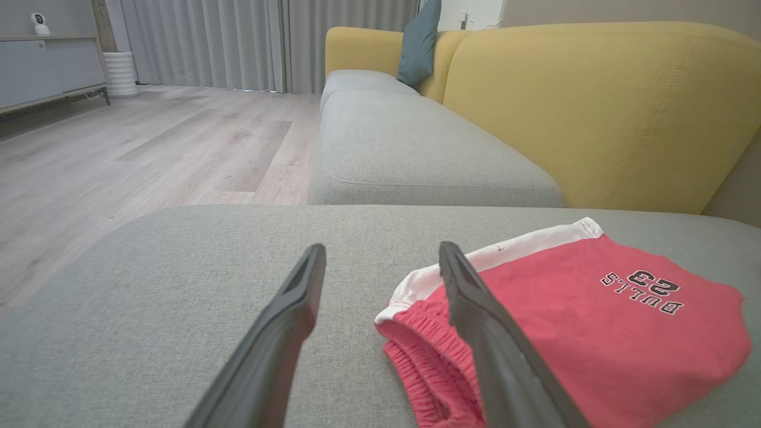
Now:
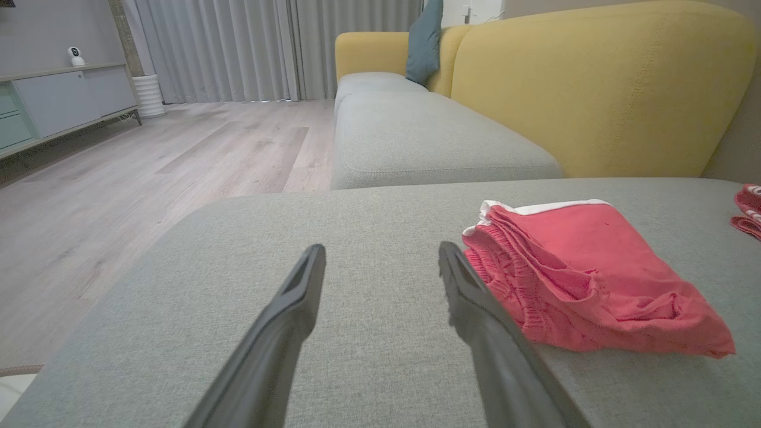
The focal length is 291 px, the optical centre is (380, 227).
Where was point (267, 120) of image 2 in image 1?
[248, 111]
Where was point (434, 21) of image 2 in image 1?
[430, 23]
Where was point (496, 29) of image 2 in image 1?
[498, 37]
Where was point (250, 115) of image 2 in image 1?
[230, 104]
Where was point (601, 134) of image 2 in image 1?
[609, 160]
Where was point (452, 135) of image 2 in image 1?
[447, 147]
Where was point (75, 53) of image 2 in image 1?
[39, 20]
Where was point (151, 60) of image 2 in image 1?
[127, 36]
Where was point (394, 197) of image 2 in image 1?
[381, 223]
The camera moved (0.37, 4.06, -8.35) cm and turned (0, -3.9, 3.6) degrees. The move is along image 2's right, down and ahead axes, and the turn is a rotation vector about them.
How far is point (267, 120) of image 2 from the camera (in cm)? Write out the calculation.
In image 1: (248, 111)
Lens distortion: small
With the camera's turn undone = (248, 111) rotated by (0, 3.9, -3.6) degrees = (264, 122)
Shift in x = 264 − 267 = -3 px, too small to triangulate
Depth ≈ 253.0 cm
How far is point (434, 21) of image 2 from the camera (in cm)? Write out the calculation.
In image 1: (430, 23)
Lens distortion: small
With the camera's turn undone = (430, 23) rotated by (0, 3.9, -3.6) degrees = (437, 17)
Shift in y = 17 − 21 = -4 px, too small to triangulate
Depth ≈ 163.5 cm
